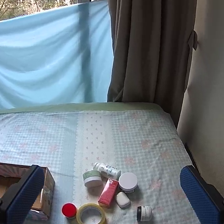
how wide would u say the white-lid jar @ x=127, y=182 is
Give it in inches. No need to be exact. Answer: around 3 in
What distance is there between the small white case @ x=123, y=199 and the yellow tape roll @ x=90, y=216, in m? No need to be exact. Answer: around 0.13 m
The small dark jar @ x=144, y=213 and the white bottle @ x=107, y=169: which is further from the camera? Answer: the white bottle
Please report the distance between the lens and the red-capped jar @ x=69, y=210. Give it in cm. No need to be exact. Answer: around 47 cm
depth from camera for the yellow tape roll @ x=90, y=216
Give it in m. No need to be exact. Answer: around 0.48 m
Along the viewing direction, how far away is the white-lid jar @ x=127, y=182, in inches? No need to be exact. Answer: around 21 in
